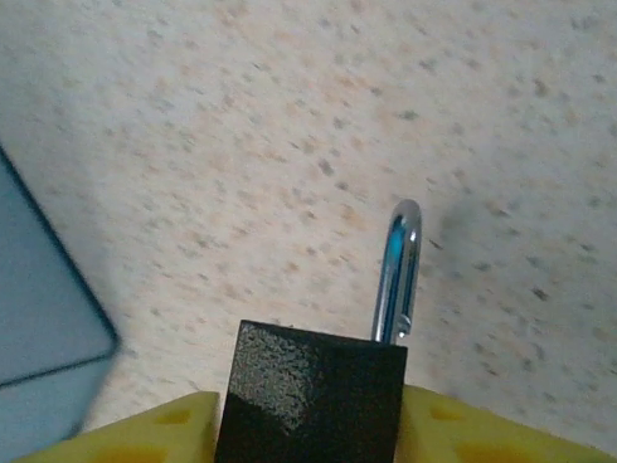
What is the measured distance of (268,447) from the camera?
0.083 meters

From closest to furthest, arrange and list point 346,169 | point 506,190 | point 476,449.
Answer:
point 476,449 → point 506,190 → point 346,169

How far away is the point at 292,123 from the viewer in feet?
0.482

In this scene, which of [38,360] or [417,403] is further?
[38,360]

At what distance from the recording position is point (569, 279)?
0.106 metres

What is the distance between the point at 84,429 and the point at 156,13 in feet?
0.632

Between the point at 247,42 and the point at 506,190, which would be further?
the point at 247,42

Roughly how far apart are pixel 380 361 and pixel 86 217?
178mm

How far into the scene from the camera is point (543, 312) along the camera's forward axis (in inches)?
4.33

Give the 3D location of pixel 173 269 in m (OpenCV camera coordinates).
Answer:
(-0.051, 0.015, 0.186)

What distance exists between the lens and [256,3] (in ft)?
0.498

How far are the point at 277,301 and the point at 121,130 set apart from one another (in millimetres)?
101

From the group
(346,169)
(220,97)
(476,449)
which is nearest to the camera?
(476,449)

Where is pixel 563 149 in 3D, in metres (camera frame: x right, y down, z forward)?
(0.054, -0.018, 0.105)

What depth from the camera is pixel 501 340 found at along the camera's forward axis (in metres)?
0.116

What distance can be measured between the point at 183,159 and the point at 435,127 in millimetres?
95

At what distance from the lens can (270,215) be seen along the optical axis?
0.508ft

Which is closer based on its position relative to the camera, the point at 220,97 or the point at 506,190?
the point at 506,190

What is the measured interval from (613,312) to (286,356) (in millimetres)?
69

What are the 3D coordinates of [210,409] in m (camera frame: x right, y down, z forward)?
(-0.017, 0.030, 0.083)

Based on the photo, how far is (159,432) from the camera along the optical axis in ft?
0.242

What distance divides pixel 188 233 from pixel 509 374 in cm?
11.5

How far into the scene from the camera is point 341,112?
137 millimetres
